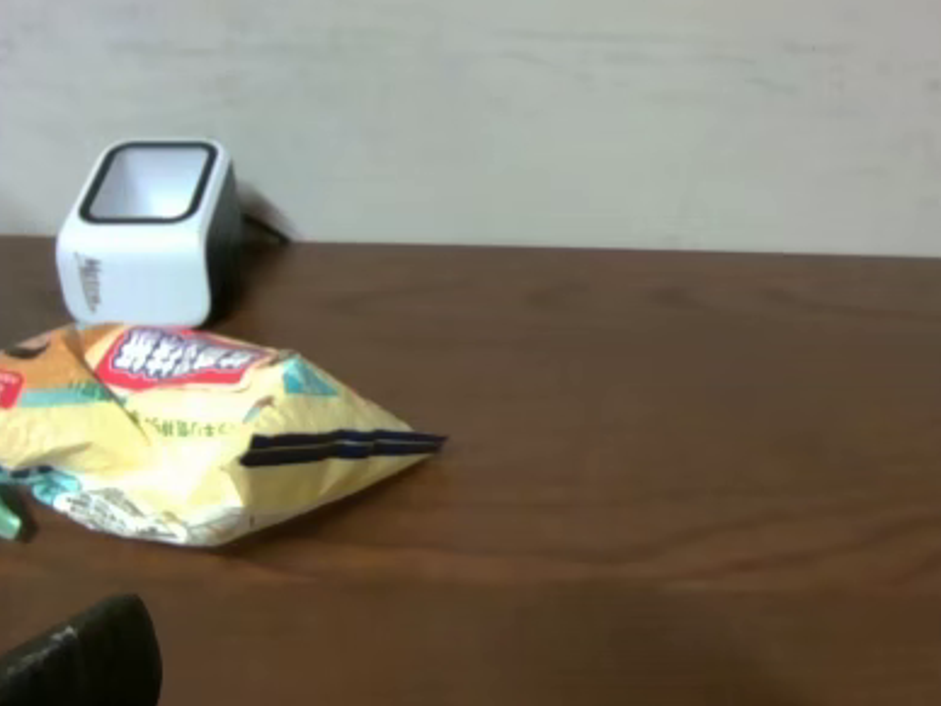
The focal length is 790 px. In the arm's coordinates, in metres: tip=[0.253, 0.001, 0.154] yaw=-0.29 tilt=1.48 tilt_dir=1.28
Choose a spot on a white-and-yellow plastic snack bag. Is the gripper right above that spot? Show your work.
White-and-yellow plastic snack bag: pixel (180, 435)
Going straight down, the gripper lands: below the image
Offset right in the image ~ -0.152 m
Offset up in the image ~ 0.204 m
Image right, in the arm's axes = (cos(yaw), sin(yaw)) = (cos(-0.29), sin(-0.29)) = (0.958, -0.286)
Image up, in the arm's axes = (-sin(yaw), cos(yaw)) = (0.286, 0.958)
Move = offset right * image right + offset up * image up = -0.152 * (0.958, -0.286) + 0.204 * (0.286, 0.958) = (-0.087, 0.239) m
New position = tip + move = (0.253, 0.001) + (-0.087, 0.239) = (0.166, 0.240) m
Length of the move = sqrt((-0.087)**2 + 0.239**2) = 0.254 m
Lined up (within 0.02 m)? 0.254 >= 0.02, so no
